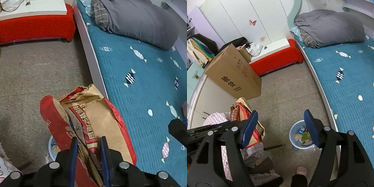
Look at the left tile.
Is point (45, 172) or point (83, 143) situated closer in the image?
point (45, 172)

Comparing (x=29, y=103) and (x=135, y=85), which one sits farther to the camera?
(x=29, y=103)

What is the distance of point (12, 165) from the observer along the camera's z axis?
241 millimetres

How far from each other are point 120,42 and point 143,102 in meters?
0.499

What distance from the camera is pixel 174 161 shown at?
0.628m

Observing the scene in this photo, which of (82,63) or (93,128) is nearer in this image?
(93,128)

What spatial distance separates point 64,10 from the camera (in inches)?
39.64

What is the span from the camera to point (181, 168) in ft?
2.034

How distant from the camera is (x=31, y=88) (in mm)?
1003

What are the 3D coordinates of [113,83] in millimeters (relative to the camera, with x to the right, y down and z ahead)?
(116, -56, 730)

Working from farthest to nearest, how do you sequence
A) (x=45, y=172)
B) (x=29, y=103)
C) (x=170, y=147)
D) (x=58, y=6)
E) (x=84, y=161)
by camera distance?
(x=58, y=6)
(x=29, y=103)
(x=170, y=147)
(x=84, y=161)
(x=45, y=172)

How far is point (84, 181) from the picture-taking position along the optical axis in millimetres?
106

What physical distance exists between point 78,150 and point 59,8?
1274mm

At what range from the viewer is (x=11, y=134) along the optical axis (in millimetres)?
783

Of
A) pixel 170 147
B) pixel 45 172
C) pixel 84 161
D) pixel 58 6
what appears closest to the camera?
pixel 45 172

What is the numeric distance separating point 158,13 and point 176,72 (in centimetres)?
59.4

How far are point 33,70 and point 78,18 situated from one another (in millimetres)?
645

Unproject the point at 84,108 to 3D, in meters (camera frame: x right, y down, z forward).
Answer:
(-0.009, 0.015, 0.129)

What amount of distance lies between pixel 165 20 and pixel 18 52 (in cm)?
144.8

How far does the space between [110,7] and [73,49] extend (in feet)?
2.141

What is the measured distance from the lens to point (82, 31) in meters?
0.997

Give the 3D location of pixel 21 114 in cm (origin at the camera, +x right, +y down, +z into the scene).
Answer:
(-55.5, 15.6, 88.0)

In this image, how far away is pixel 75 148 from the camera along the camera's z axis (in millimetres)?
95
